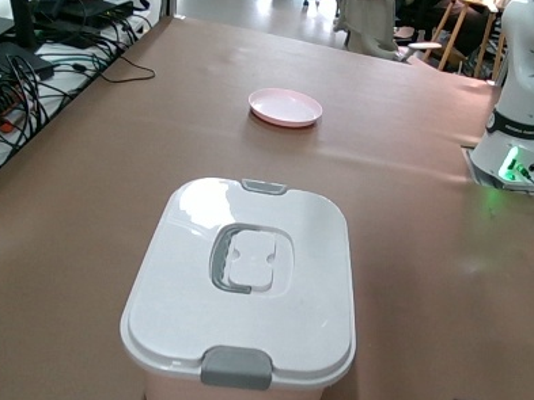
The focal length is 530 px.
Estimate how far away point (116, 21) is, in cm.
144.6
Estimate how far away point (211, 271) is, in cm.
58.3
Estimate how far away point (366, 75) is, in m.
1.621
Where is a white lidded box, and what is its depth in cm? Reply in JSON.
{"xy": [241, 296], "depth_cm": 56.3}
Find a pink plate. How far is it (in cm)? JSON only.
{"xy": [286, 106], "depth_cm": 125.6}
